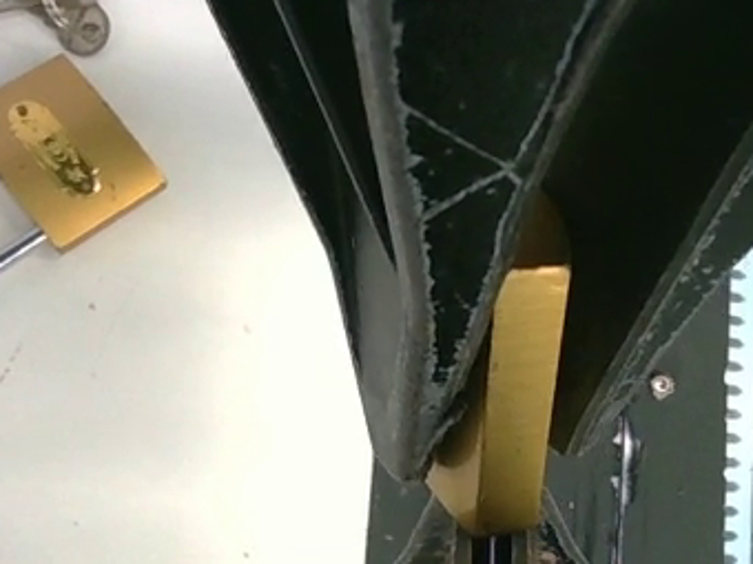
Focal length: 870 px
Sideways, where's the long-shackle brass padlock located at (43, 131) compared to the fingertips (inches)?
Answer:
Left: 6.1 in
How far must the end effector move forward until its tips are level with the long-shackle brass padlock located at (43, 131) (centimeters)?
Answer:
Approx. 17.4 cm
